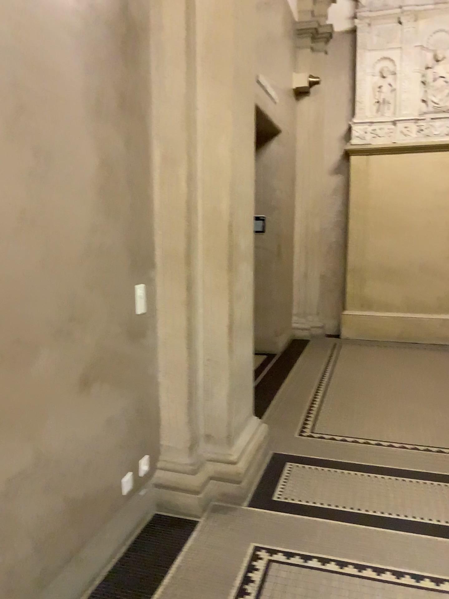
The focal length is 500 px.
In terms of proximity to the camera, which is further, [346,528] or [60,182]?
[346,528]

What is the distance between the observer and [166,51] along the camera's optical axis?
97.0 inches

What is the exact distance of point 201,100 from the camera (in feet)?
8.61

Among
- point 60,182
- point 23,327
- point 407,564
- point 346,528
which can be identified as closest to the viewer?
point 23,327

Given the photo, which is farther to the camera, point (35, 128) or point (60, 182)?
point (60, 182)

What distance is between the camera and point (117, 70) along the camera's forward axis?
85.7 inches

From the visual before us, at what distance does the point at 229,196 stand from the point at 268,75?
5.76 feet

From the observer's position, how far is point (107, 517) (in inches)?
88.7

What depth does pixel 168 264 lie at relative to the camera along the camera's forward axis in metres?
2.59

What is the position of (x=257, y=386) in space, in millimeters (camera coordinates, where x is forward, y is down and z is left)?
(4734, 838, -302)

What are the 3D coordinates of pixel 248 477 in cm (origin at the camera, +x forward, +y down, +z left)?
(284, 102, -13)

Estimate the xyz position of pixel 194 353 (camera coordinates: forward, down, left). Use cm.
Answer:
(278, 31, 17)

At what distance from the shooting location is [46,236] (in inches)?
69.2

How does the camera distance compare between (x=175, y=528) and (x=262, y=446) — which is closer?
(x=175, y=528)

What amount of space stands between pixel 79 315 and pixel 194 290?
862 millimetres

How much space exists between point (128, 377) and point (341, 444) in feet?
5.98

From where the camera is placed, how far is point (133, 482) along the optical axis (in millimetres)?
2480

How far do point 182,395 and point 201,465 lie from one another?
16.2 inches

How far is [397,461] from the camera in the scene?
3.25 m

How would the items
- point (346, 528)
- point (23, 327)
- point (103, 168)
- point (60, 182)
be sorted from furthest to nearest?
point (346, 528), point (103, 168), point (60, 182), point (23, 327)

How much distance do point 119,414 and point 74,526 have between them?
0.50m

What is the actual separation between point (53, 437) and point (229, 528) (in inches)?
45.5

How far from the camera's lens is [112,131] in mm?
2154
